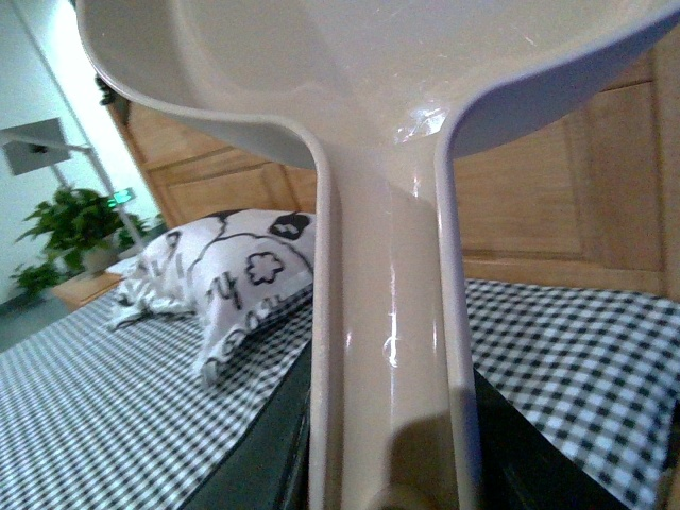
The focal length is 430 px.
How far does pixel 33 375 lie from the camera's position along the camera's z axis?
3.058ft

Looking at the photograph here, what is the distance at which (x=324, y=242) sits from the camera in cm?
9.0

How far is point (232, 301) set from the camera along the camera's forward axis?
0.677 metres

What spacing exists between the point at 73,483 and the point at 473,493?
0.684 metres

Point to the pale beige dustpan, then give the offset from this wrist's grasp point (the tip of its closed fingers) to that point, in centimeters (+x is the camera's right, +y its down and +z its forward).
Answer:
[383, 96], offset (0.8, -8.5, 6.1)

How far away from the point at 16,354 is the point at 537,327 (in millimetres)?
1239

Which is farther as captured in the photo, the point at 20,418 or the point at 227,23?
the point at 20,418

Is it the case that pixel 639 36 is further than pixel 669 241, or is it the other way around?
pixel 669 241

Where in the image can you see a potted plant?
[74, 227]

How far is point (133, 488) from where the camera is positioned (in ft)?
1.716

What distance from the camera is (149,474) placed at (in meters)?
0.534

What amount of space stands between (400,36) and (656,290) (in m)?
0.540

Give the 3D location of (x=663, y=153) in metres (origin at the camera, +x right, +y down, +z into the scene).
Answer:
(0.365, -0.121, 0.474)

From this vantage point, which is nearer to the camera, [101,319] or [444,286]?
[444,286]

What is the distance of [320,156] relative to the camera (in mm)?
97

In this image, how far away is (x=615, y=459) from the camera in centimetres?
36.0

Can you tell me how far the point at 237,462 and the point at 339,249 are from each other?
4.7 centimetres

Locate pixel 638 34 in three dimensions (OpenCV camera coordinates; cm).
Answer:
(5.8, -4.4, 8.2)

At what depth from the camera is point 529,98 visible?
9.3 cm
